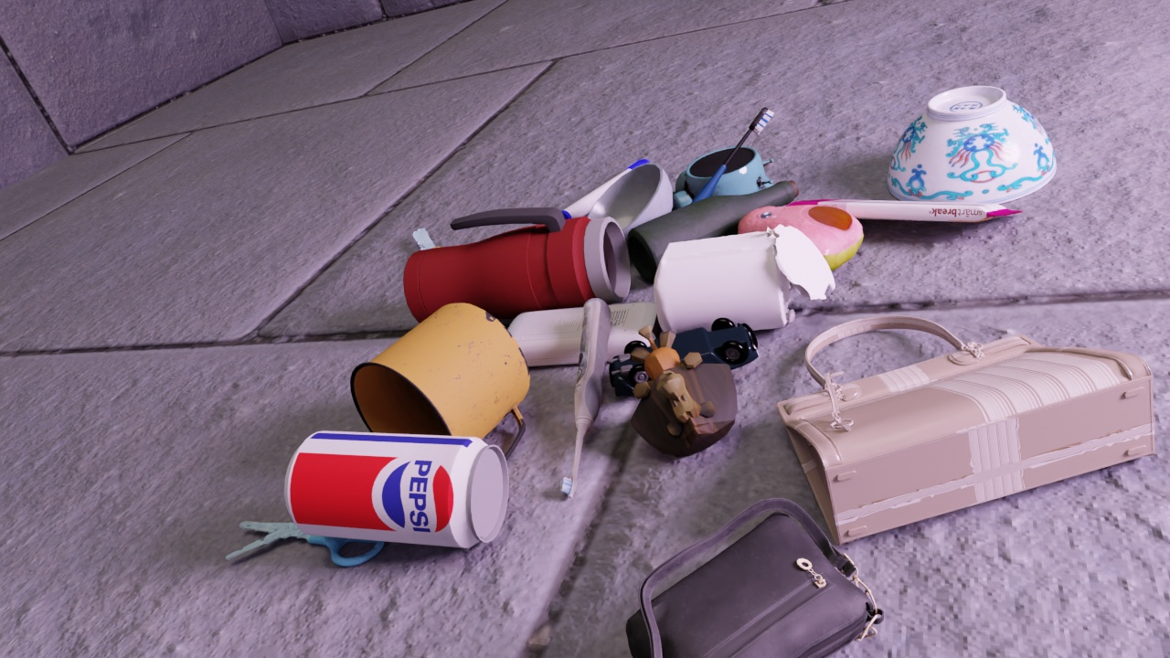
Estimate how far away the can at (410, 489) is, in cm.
55.1
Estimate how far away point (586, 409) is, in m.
0.61
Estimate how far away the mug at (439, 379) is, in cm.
62.5
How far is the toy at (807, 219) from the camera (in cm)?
72.3
